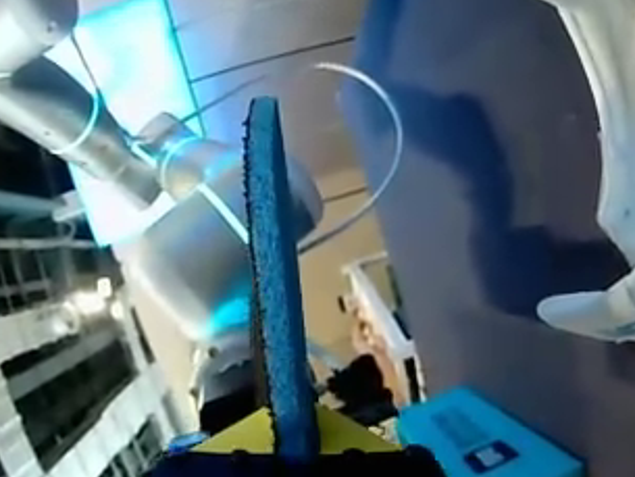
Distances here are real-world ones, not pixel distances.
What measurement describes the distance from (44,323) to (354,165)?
4.70 meters

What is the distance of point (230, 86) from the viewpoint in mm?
2144

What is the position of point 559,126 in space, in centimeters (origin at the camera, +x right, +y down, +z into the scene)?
(19.2, -8.8, 30.4)

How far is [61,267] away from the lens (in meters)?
5.70

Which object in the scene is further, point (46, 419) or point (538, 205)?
point (46, 419)

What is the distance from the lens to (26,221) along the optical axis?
16.911ft

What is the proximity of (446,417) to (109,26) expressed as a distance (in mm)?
1898

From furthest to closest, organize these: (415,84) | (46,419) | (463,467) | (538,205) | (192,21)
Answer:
(46,419), (192,21), (415,84), (463,467), (538,205)

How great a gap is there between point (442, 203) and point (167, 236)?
15.64 inches

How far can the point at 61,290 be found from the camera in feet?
18.62

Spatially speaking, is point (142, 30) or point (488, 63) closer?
point (488, 63)

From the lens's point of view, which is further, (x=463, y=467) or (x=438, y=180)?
(x=438, y=180)

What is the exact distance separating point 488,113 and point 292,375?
1.302 feet

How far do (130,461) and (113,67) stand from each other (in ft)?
19.64

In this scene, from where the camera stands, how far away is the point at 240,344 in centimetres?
31.4

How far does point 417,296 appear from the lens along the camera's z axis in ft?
2.88

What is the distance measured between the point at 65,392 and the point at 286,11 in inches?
211.04

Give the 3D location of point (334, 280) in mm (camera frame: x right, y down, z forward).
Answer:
(91, 226, 2386)

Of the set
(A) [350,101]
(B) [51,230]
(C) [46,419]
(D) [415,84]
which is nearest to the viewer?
(D) [415,84]

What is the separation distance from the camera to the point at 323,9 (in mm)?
2162

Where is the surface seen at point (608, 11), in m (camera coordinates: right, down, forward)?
(0.130, -0.099, 0.143)

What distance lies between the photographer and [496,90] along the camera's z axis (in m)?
0.38

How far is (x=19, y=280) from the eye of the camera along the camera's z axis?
4867mm
